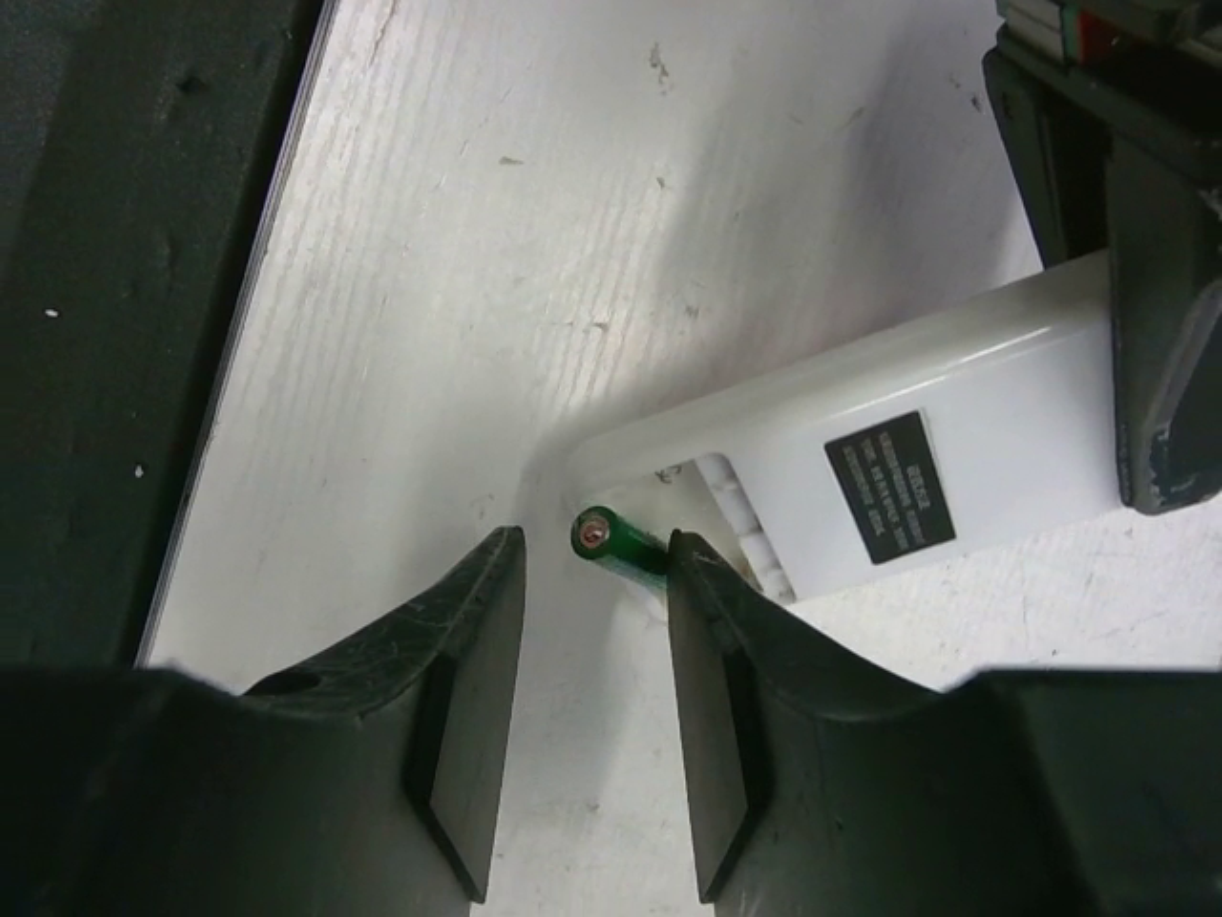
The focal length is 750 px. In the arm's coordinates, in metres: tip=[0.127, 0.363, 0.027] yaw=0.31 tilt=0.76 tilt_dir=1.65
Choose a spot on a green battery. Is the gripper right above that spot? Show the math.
Green battery: pixel (604, 539)
Where the gripper would land: (586, 542)
Gap right in the image ≈ 0.003 m
Gap up in the image ≈ 0.001 m
Image right, in the arm's axes = (cos(yaw), sin(yaw)) = (cos(0.31), sin(0.31)) = (0.952, 0.305)
Image up, in the arm's axes = (-sin(yaw), cos(yaw)) = (-0.305, 0.952)
Move = gap right * image right + gap up * image up = 0.003 * (0.952, 0.305) + 0.001 * (-0.305, 0.952) = (0.003, 0.002) m
New position = tip + move = (0.127, 0.363) + (0.003, 0.002) = (0.130, 0.365) m
Length of the move = sqrt(0.003^2 + 0.002^2) = 0.004 m
Lined up (within 0.02 m)? 0.004 < 0.02, so yes
